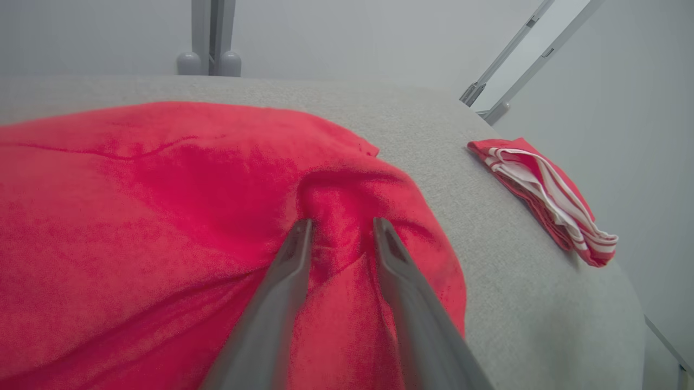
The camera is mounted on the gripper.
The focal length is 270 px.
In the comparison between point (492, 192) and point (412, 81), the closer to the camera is point (492, 192).
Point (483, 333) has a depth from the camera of 175 millimeters.
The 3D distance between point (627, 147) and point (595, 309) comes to 724 millimeters.
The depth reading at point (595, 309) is 252 millimeters.
